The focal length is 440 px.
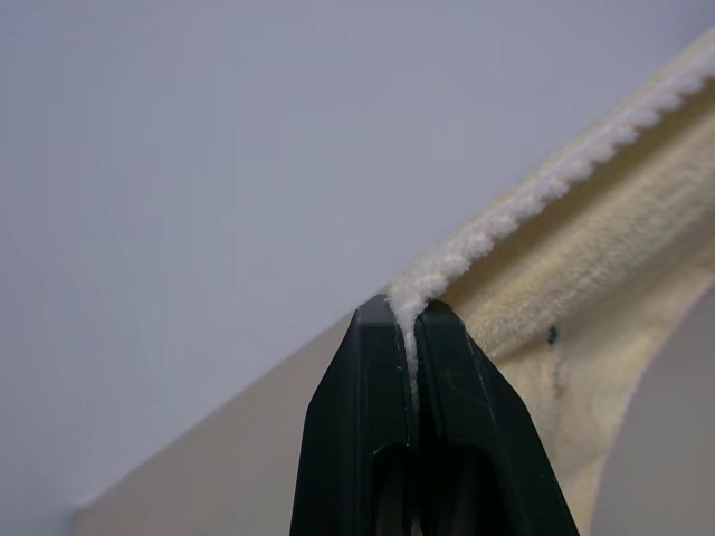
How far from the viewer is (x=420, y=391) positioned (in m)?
0.068

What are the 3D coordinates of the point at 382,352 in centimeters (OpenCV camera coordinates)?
(0.4, 1.4, 7.2)

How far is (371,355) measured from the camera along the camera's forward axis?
0.072 m

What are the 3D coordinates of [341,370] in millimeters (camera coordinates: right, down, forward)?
(-3, 16, 71)

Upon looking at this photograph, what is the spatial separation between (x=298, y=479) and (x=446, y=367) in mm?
27

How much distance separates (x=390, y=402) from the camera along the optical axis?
0.064 m

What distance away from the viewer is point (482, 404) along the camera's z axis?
65 mm

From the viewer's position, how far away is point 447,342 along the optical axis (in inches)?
2.92

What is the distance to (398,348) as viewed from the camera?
2.89 inches

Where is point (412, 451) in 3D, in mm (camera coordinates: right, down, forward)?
(8, 25, 61)

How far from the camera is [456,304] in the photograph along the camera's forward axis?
0.091m

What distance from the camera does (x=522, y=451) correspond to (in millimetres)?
60

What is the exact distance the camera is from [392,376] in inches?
2.68
